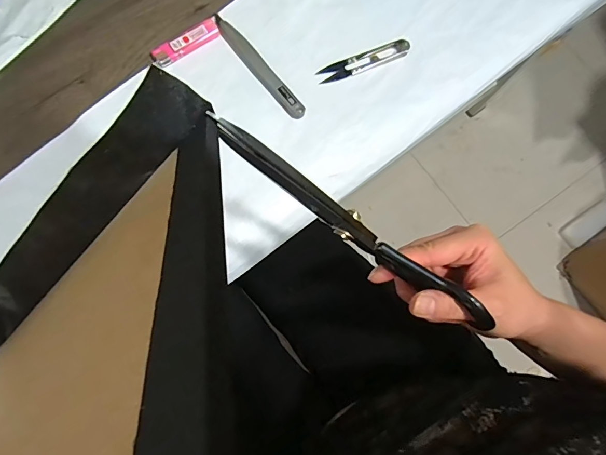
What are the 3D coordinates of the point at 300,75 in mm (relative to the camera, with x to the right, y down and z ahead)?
(-5, -166, 454)

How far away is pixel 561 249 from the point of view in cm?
118.1

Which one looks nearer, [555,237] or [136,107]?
[136,107]

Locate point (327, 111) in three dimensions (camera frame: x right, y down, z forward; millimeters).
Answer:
(25, -126, 453)

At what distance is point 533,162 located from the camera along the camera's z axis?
1.233 metres

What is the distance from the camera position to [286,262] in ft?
1.575

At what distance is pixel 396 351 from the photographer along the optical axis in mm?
478

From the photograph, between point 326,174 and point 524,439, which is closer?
point 524,439

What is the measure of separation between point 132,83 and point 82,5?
0.118 meters

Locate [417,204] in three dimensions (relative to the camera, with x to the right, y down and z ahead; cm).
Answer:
(32.0, -6.3, 120.4)

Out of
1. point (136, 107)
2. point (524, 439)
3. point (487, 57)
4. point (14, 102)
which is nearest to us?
point (136, 107)

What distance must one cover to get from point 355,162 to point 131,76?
0.263m

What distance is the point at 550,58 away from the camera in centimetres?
127.0

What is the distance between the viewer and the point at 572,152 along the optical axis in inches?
48.92

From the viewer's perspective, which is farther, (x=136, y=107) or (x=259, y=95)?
(x=259, y=95)

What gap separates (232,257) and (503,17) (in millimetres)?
406

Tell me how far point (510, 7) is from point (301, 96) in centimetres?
26.2

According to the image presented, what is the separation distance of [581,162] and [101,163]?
1.375 meters

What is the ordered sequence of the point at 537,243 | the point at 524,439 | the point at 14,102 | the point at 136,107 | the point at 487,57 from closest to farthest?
the point at 136,107 → the point at 524,439 → the point at 14,102 → the point at 487,57 → the point at 537,243

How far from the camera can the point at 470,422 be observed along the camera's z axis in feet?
0.936

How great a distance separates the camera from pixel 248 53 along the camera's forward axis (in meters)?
0.450

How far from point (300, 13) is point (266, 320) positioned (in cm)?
38.2

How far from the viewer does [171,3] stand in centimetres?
46.7
